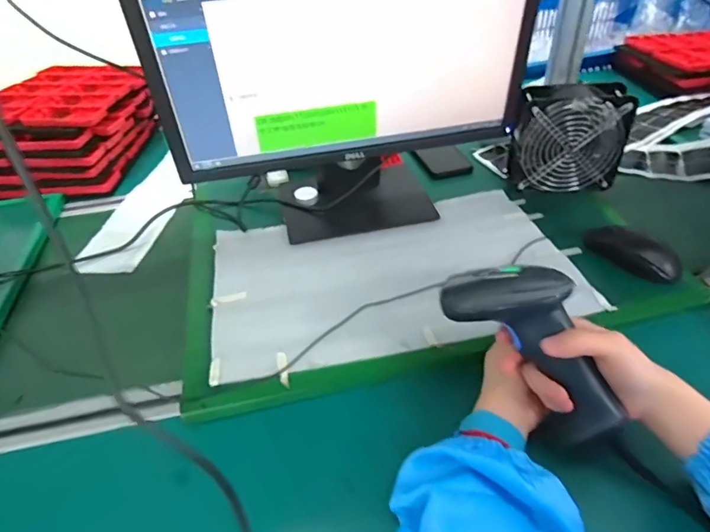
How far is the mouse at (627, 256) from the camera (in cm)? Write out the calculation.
Endpoints: (586, 231), (681, 275)
Real size: about 12.9 cm
Size in pixels = sqrt((681 - 586)^2 + (275 - 231)^2) = 105 px
Focal length: about 480 px
Distance = focal length * real size / size in pixels = 480 * 12.9 / 105 = 59.0 cm
